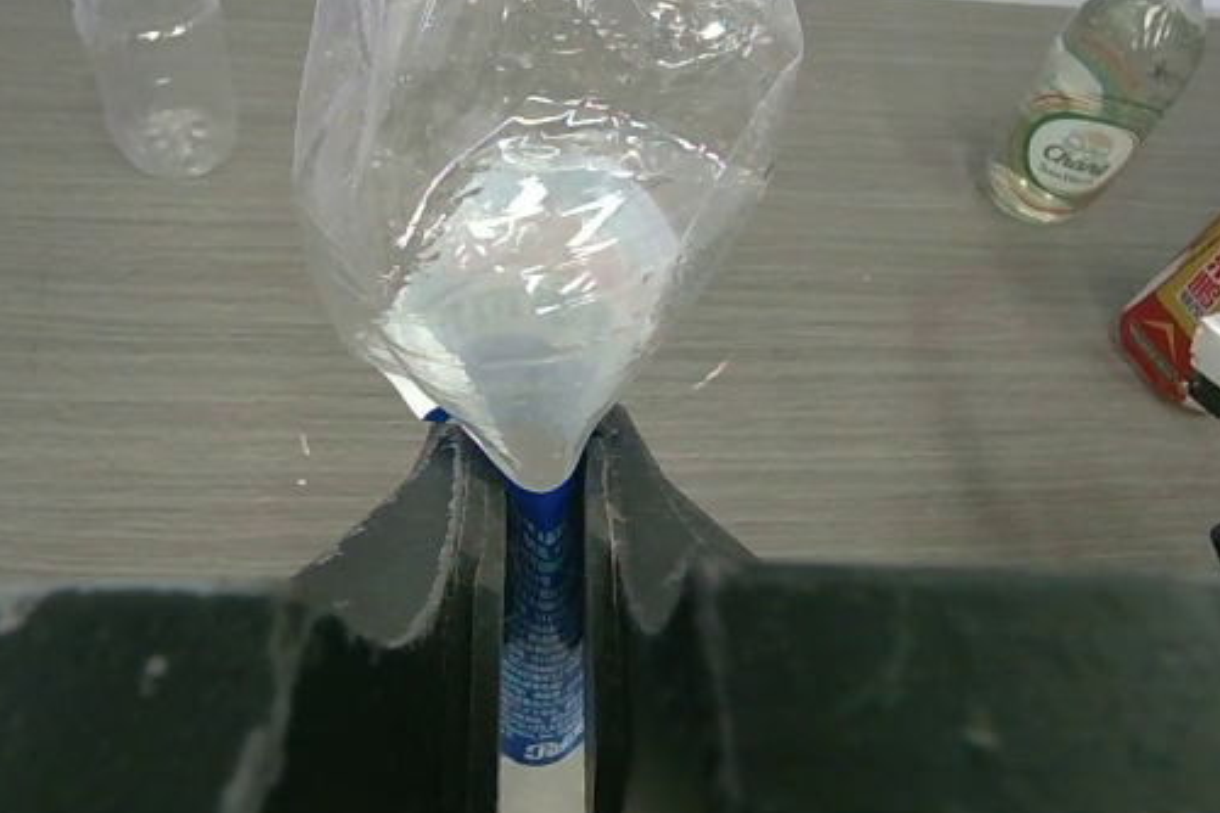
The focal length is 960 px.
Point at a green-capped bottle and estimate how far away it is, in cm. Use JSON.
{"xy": [1123, 62], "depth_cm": 45.1}
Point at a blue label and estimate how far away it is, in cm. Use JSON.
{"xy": [544, 582], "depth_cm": 12.0}
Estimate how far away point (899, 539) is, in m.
0.405
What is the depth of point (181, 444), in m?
0.395
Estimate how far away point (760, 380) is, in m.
0.448
